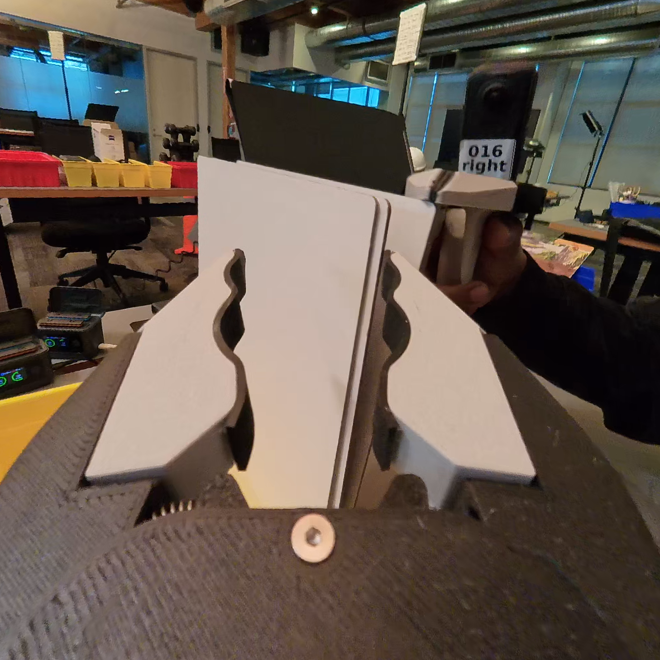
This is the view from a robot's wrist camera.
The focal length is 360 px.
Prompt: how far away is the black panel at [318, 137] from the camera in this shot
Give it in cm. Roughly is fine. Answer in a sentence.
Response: The distance from the camera to the black panel at [318, 137] comes out to 61 cm.

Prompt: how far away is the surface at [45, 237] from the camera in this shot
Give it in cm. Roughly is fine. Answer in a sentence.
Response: The distance from the camera to the surface at [45, 237] comes out to 179 cm.

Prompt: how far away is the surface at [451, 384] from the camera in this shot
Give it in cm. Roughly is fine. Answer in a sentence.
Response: The distance from the camera to the surface at [451, 384] comes out to 8 cm.

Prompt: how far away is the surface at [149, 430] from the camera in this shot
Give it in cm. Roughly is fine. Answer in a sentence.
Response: The distance from the camera to the surface at [149, 430] comes out to 7 cm.

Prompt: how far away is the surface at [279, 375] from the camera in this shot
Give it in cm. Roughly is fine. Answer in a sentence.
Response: The distance from the camera to the surface at [279, 375] comes out to 21 cm.

